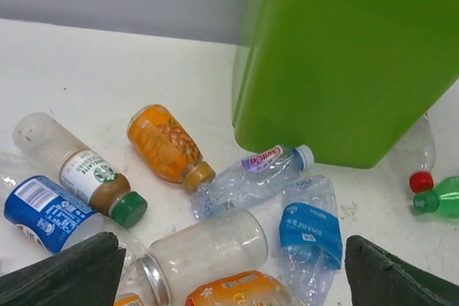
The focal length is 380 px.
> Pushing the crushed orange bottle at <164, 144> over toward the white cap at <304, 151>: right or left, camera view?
Right.
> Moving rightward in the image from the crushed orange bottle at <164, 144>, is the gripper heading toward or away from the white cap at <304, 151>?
Toward.
